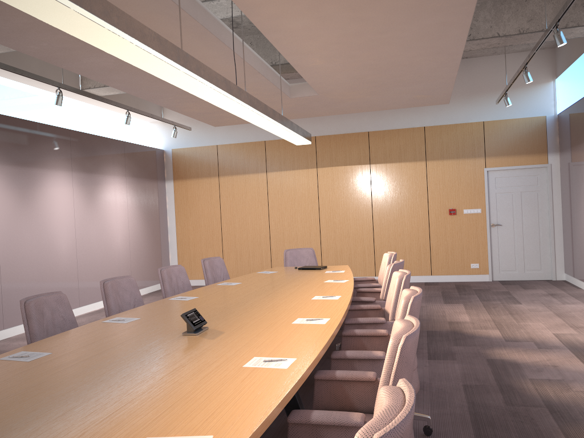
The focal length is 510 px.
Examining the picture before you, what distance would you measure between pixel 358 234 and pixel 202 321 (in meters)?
7.16

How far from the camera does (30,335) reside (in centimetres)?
371

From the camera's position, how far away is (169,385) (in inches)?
89.3

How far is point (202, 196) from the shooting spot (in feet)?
36.3

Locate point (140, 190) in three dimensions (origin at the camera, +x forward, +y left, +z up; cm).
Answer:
(1023, 307, 58)

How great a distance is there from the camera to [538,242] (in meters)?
9.45

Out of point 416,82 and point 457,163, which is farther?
point 457,163

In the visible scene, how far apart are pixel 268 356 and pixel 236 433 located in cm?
91

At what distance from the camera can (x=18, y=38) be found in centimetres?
430

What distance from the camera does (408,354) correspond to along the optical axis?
2.18m

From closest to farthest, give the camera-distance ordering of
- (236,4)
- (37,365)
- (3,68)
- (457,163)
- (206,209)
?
(37,365) → (236,4) → (3,68) → (457,163) → (206,209)

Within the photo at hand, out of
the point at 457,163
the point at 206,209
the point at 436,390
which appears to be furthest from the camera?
the point at 206,209

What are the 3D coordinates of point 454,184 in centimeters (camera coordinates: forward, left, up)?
(975, -313, 66)

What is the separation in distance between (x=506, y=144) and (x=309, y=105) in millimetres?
4231

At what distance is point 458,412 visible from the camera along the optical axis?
363 cm

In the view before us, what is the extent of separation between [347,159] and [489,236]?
10.2 ft

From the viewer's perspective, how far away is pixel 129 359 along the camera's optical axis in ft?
8.98

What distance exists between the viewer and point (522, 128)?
9424 mm

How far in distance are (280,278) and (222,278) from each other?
123 centimetres

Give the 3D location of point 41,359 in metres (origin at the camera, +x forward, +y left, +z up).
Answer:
(2.83, 1.40, -0.78)

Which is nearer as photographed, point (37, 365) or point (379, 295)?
point (37, 365)

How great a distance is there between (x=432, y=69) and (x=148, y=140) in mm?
7213

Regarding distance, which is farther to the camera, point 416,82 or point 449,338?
point 416,82
